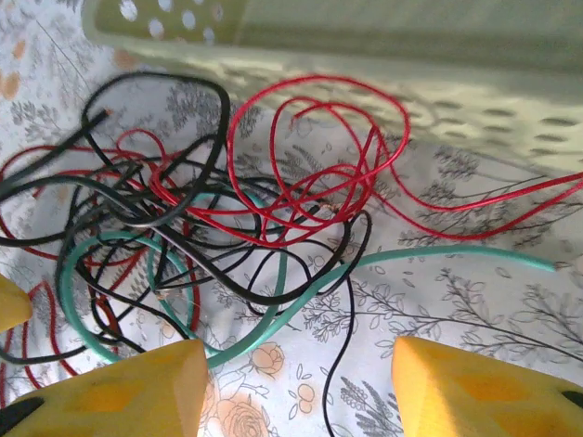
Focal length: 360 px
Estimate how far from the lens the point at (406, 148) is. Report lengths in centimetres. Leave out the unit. 16.9
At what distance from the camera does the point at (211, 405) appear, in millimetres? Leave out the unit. 200
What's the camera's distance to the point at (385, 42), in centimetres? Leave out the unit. 17.7
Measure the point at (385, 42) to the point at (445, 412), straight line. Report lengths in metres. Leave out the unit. 0.168
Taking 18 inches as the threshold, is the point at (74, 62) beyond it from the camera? No.
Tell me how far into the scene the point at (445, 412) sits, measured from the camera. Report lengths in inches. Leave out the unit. 2.5
